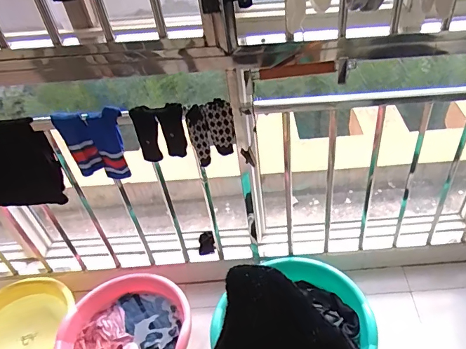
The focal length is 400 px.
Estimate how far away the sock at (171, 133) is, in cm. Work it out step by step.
Edges: (167, 103), (175, 156)
Actual span ≈ 14.9 cm
Span in the image = sqrt((175 - 167)^2 + (156 - 103)^2) = 54 px
Distance = focal length * actual span / span in the image = 400 * 14.9 / 54 = 110.4 cm
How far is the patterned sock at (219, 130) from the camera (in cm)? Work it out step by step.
Edges: (213, 98), (232, 153)
Actual span ≈ 15.8 cm
Span in the image = sqrt((232 - 213)^2 + (153 - 98)^2) = 58 px
Distance = focal length * actual span / span in the image = 400 * 15.8 / 58 = 109.0 cm
